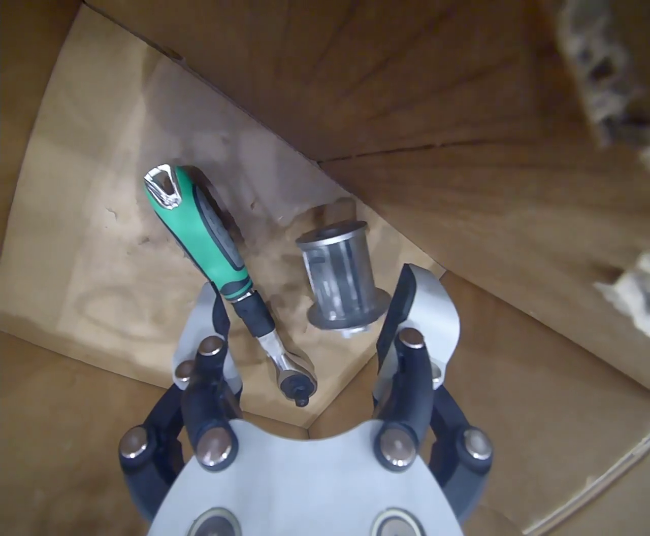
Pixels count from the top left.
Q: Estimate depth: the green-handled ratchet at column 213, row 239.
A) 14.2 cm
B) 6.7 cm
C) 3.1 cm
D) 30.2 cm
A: A
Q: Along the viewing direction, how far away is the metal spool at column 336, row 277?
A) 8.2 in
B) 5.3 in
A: B
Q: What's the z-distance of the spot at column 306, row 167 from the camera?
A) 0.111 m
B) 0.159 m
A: B
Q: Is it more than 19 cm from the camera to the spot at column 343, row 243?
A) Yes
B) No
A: B
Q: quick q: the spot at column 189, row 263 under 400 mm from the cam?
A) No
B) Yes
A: B
